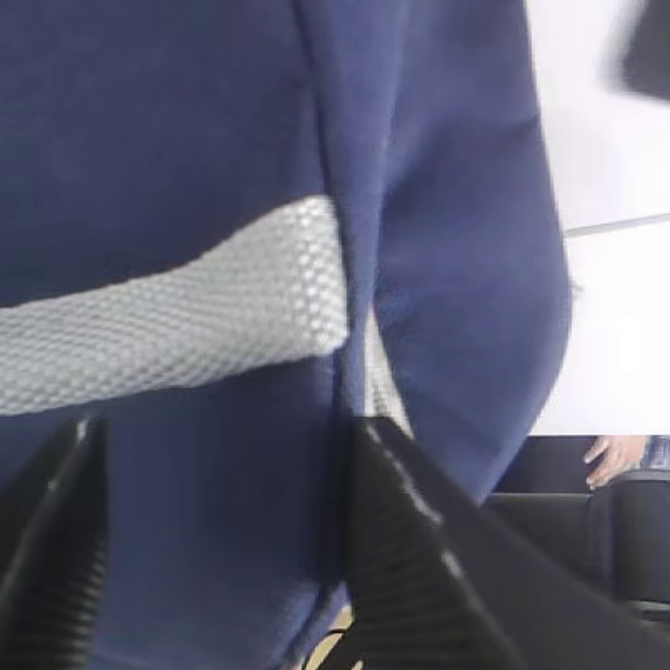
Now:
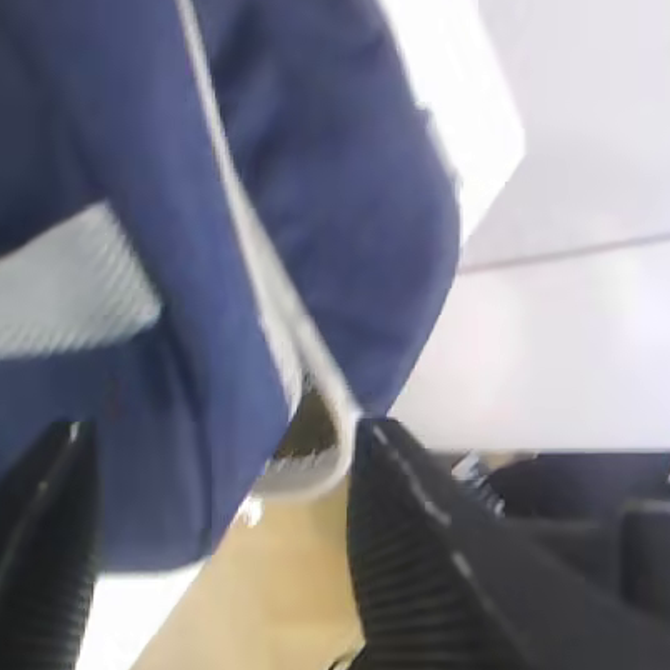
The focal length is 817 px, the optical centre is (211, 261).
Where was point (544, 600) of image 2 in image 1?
on the gripper
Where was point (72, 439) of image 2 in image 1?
on the gripper
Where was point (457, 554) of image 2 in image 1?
on the gripper
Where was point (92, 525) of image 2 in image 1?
on the gripper
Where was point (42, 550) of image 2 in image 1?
on the gripper
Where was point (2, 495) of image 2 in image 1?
on the gripper
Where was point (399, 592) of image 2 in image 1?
on the gripper
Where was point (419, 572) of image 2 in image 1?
on the gripper
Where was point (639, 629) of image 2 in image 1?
on the gripper
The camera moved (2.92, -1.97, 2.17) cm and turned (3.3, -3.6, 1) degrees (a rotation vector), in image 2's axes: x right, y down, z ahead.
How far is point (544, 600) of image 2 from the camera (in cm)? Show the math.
In image 1: it moves with the camera, so can't triangulate
Depth by eye ≈ 7.4 cm
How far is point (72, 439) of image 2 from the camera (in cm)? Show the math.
In image 1: it moves with the camera, so can't triangulate
Depth by eye ≈ 10.6 cm
